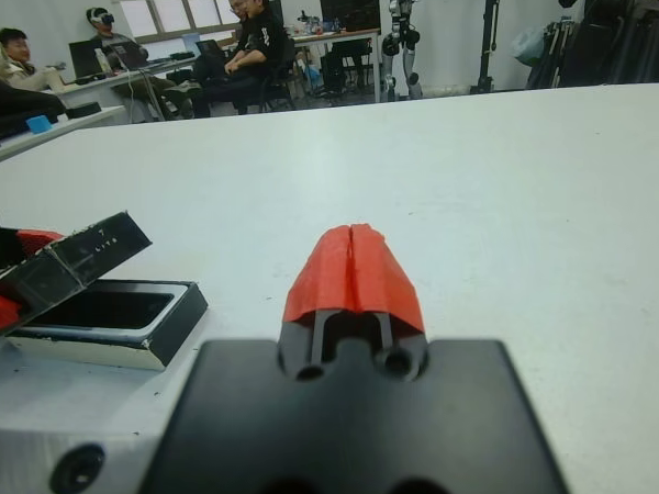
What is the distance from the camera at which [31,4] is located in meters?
2.370

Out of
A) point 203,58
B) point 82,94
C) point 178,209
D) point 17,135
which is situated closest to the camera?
point 178,209

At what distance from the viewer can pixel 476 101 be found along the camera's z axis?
552 mm

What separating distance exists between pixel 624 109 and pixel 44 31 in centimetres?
348.2

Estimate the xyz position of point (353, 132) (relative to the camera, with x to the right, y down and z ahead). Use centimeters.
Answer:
(3.6, -17.2, 50.0)

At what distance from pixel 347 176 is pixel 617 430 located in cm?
30.3

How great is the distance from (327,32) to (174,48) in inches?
54.93

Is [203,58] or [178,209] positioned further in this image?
[203,58]

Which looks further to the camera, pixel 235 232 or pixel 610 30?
pixel 610 30

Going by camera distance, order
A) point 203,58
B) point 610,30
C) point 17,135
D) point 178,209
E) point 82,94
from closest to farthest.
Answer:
1. point 178,209
2. point 17,135
3. point 610,30
4. point 82,94
5. point 203,58

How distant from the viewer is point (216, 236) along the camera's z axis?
29.1 centimetres

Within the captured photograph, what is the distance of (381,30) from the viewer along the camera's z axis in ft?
8.356

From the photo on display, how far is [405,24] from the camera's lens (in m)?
2.179

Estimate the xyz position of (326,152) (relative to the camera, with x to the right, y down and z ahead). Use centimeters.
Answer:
(-0.3, -12.5, 44.0)

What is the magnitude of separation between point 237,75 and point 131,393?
8.911 ft

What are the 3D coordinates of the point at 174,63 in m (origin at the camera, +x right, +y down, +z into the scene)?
(-1.118, -1.326, 2.495)

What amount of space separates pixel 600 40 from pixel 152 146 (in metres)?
1.682

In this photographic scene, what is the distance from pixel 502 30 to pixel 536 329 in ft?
10.007

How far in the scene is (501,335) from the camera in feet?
0.516

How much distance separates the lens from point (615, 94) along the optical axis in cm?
48.1

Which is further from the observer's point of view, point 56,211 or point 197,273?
point 56,211

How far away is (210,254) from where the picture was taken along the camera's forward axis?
0.269 meters

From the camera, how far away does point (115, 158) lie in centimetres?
56.4
